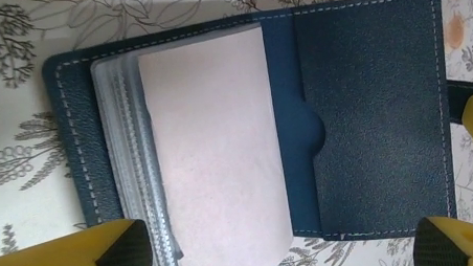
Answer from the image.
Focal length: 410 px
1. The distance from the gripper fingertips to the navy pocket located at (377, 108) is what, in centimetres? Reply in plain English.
Approximately 8.6 centimetres.
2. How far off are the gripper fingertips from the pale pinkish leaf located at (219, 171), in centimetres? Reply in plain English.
Close to 5.2 centimetres.
